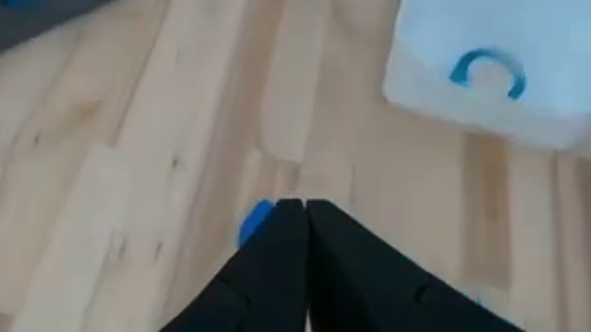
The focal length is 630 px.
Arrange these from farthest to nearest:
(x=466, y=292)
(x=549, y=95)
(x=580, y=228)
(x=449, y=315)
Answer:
1. (x=549, y=95)
2. (x=580, y=228)
3. (x=466, y=292)
4. (x=449, y=315)

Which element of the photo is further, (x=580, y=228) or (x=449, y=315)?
(x=580, y=228)

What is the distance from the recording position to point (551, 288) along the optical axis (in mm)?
508

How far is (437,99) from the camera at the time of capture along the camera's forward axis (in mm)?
544

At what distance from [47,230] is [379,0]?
0.395m

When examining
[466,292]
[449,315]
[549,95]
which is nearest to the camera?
[449,315]

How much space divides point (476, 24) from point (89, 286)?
0.423 meters

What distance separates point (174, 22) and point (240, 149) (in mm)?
156

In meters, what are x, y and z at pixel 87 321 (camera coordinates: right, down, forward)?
(-0.148, 0.110, 0.443)

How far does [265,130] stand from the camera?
21.46 inches

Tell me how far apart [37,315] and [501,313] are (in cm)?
34.1

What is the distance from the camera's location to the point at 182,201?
50.0cm

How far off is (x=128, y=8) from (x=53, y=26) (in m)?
0.074

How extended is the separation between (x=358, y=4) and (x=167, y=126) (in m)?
0.243

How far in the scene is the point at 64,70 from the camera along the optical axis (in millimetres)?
548

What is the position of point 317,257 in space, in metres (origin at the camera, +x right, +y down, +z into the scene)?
(0.003, 0.012, 0.088)

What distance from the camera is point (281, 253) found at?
0.083m

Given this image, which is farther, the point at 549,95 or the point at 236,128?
the point at 549,95

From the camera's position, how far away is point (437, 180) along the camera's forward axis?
54.4 cm

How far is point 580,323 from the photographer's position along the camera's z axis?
49.6 cm

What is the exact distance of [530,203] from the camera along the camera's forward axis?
544 mm

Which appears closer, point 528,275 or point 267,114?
point 528,275

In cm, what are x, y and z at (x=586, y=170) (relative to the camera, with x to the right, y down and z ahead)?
(25.4, 0.3, 57.0)
